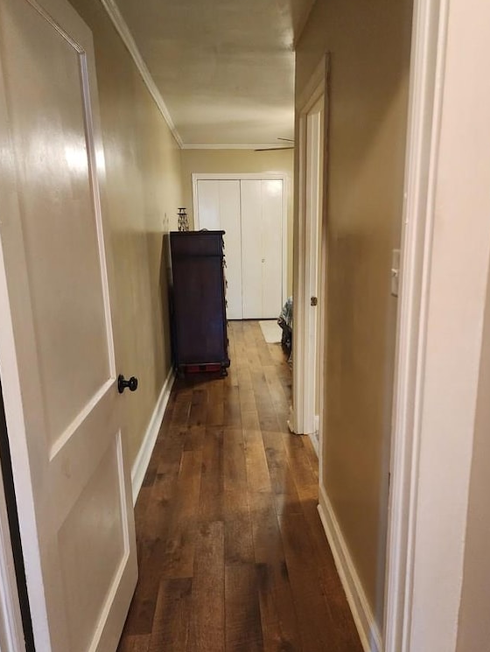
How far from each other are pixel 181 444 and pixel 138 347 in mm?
762

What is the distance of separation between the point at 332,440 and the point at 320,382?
333mm

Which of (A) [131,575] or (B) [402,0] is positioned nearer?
(B) [402,0]

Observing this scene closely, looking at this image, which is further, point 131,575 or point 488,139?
point 131,575

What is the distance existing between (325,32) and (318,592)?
233cm

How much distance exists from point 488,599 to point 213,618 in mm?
1099

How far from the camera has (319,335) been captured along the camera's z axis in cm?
218

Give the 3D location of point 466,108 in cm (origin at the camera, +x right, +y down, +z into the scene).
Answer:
(36, -36, 72)

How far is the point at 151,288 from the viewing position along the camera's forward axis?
10.8ft

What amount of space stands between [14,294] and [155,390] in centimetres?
243

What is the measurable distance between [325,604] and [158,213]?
10.4ft

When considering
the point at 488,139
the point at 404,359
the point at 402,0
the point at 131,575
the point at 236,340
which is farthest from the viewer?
the point at 236,340

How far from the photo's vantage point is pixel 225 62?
9.73 ft

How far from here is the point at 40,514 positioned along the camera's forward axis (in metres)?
0.93

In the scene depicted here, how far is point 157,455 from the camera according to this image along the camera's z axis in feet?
9.16

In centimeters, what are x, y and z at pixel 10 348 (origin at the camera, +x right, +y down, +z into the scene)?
(-45, 4, 84)

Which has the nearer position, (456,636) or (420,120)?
(420,120)

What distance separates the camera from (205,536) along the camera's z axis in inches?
79.6

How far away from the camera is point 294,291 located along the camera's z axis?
283 centimetres

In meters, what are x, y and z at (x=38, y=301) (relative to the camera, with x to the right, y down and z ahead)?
(-0.45, -0.05, 0.97)

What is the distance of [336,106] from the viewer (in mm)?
1761

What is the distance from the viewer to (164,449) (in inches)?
113

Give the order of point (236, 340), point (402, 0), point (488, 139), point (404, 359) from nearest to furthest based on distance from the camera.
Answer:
point (488, 139) < point (404, 359) < point (402, 0) < point (236, 340)
